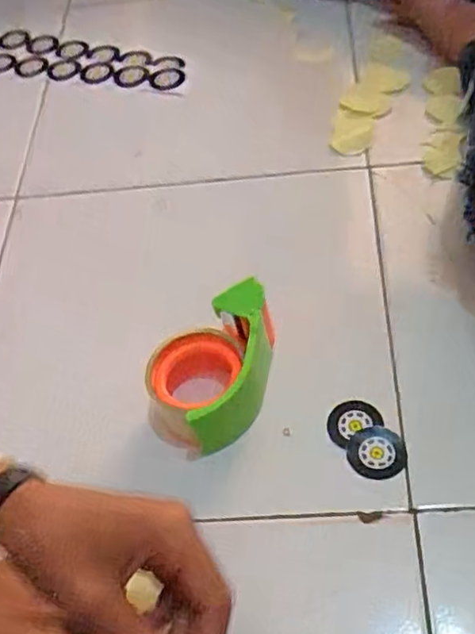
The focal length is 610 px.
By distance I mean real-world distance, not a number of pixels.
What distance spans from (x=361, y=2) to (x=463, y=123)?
10.78 inches

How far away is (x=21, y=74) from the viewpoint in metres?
0.942

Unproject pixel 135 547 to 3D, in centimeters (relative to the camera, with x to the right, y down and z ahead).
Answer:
(-5.1, 11.7, 29.3)

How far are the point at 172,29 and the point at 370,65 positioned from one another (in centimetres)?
30.8

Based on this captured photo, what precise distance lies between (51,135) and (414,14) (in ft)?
1.735

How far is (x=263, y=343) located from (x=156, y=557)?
0.239 m

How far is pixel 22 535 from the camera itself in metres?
0.297

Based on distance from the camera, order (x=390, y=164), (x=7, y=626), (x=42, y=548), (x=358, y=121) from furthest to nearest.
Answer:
(x=358, y=121), (x=390, y=164), (x=7, y=626), (x=42, y=548)

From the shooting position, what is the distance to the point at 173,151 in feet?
2.998

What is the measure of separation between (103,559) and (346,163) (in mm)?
543

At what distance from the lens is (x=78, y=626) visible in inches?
11.23

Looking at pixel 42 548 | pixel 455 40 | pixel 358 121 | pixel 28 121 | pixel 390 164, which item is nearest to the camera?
pixel 42 548

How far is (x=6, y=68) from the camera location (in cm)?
94.3

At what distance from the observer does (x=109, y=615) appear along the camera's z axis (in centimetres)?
28.3

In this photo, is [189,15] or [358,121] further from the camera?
[189,15]

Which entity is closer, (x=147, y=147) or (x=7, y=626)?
(x=7, y=626)

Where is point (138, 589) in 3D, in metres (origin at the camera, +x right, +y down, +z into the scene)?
(-0.059, 0.162, 0.340)

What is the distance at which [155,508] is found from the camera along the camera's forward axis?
0.306m

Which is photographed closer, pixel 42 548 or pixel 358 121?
pixel 42 548

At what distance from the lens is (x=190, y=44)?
3.390 ft

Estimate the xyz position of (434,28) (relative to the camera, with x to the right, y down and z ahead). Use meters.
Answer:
(0.265, -0.369, 0.890)

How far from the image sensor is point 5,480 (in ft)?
1.048

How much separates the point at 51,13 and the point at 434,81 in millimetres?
626
